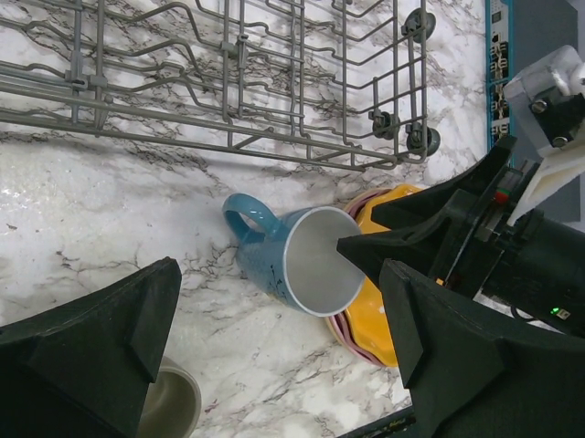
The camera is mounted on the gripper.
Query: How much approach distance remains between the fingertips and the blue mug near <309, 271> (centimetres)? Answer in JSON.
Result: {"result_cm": 8.1}
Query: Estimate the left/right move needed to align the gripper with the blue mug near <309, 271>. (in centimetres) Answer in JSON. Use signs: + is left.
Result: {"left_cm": -1.8}
